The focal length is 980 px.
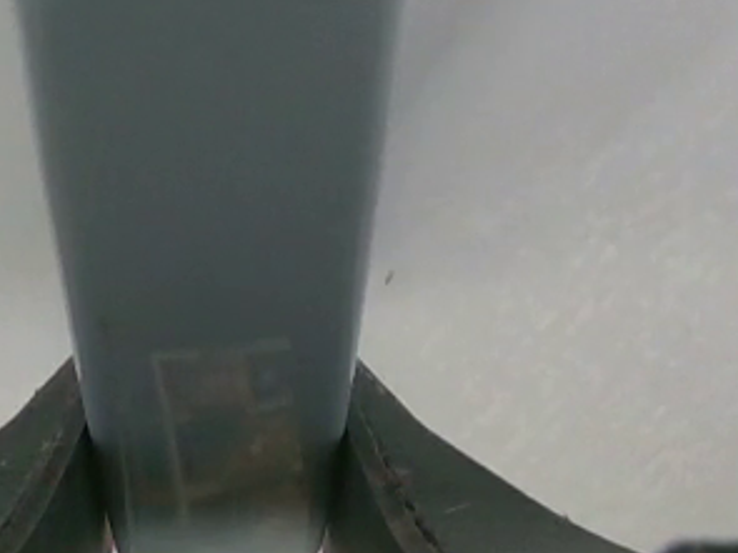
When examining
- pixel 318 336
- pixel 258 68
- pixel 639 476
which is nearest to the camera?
pixel 258 68

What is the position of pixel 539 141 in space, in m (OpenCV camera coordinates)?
(0.025, -0.021, 0.154)

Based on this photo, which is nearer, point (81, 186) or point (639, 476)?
point (81, 186)

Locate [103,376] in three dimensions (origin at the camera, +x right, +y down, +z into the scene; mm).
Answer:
(-27, 10, 95)

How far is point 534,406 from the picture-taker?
0.17 meters

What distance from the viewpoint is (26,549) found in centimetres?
7.5

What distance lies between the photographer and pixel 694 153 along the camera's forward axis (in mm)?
156

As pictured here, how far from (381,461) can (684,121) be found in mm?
84

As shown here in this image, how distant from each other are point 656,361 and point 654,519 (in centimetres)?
3.0

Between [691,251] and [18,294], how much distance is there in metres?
0.11

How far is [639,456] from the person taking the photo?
0.17 metres

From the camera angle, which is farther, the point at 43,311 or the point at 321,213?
the point at 43,311

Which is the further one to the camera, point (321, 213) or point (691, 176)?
point (691, 176)

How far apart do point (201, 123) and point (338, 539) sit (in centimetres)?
6.4

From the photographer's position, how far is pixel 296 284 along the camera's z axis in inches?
3.52

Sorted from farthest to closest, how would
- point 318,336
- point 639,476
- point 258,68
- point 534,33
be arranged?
1. point 639,476
2. point 534,33
3. point 318,336
4. point 258,68

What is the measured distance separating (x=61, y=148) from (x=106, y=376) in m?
0.03

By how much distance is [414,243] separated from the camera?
0.525 feet

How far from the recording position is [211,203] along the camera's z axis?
8.1 cm

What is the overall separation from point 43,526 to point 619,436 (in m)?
0.12

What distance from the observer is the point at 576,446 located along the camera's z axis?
0.17 metres

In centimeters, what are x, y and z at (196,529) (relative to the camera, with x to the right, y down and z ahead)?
(-2.1, 3.0, 11.4)

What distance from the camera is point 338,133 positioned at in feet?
0.26
